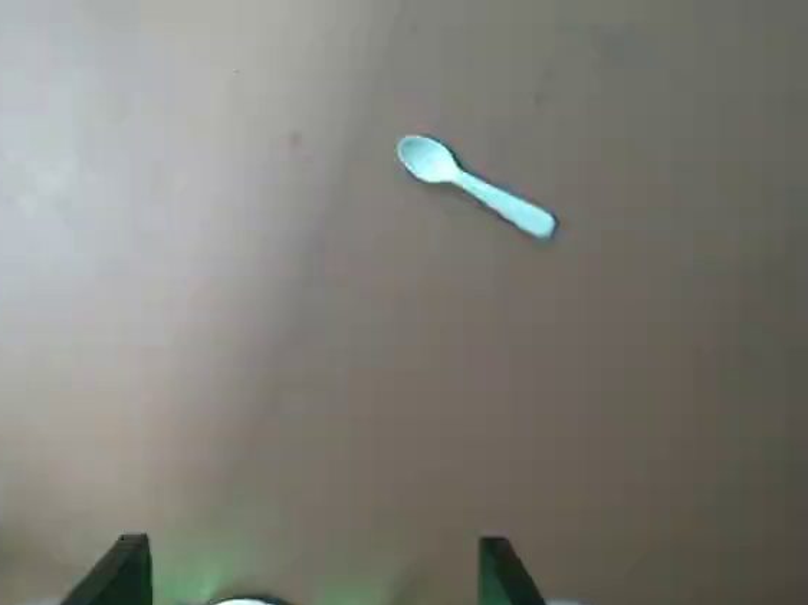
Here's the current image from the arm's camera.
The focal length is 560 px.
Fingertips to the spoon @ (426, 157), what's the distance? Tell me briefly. 41.5 centimetres away.
